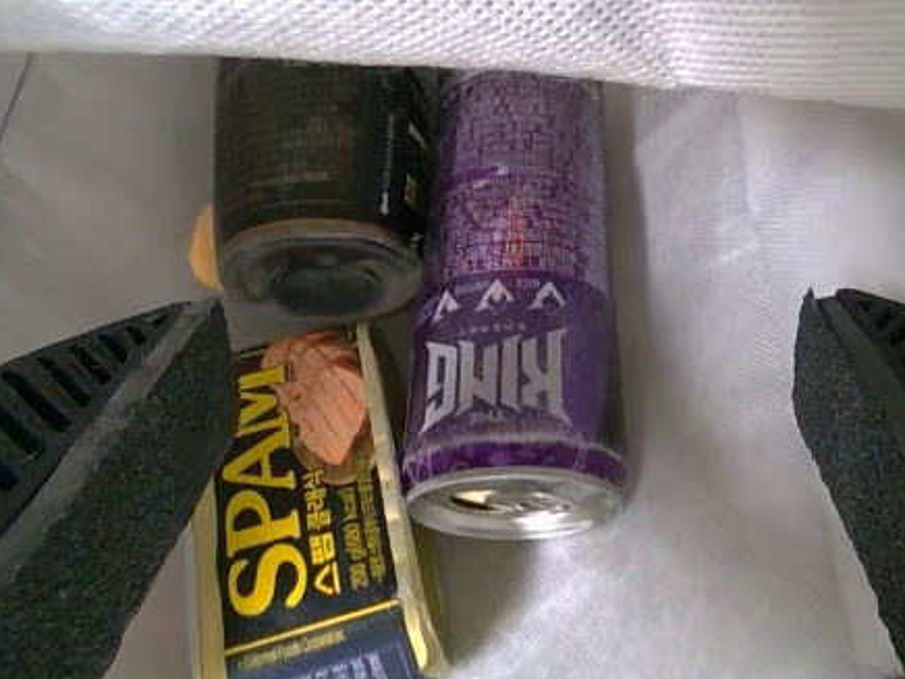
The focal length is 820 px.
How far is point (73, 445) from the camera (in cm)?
8.1
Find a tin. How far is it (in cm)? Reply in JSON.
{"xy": [312, 592], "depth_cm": 18.5}
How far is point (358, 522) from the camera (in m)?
0.19
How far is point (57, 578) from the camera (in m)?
0.07
